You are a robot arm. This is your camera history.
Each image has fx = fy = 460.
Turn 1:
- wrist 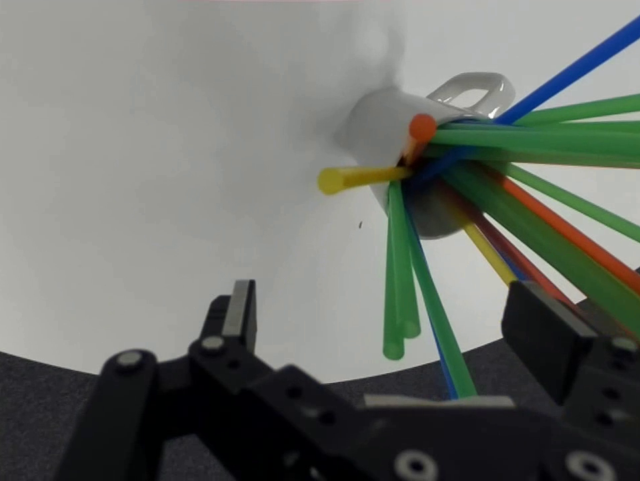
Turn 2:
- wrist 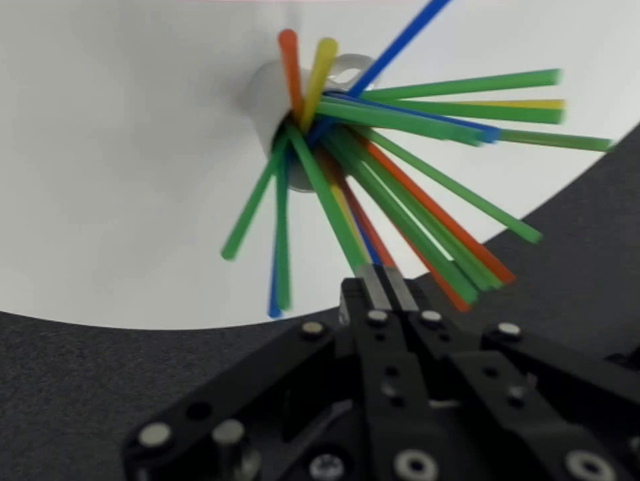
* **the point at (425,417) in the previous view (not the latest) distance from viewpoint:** 85 mm
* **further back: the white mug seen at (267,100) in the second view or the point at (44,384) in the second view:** the point at (44,384) in the second view
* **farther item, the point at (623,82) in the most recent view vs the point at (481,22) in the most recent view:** the point at (623,82) in the most recent view
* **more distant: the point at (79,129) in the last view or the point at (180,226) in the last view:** the point at (180,226) in the last view
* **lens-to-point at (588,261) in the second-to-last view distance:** 266 mm
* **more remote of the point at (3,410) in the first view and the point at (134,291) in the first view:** the point at (3,410) in the first view
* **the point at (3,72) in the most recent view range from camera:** 324 mm
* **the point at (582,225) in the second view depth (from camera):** 1979 mm
